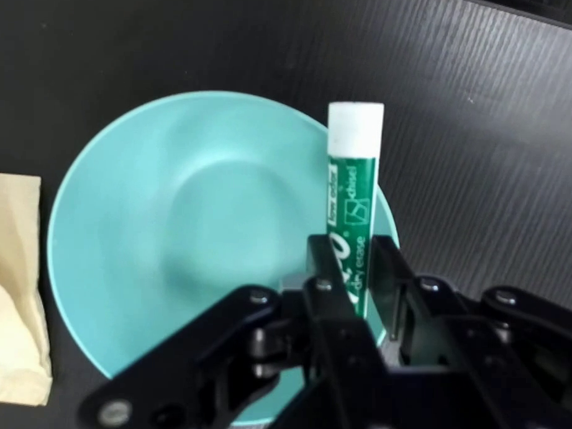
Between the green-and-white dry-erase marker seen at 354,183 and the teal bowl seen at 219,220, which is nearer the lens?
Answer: That's the green-and-white dry-erase marker.
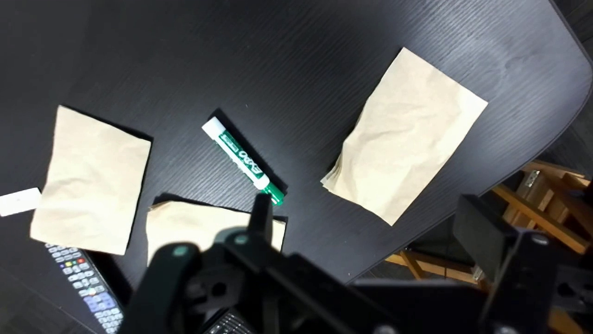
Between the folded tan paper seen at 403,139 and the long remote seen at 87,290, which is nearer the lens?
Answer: That's the folded tan paper.
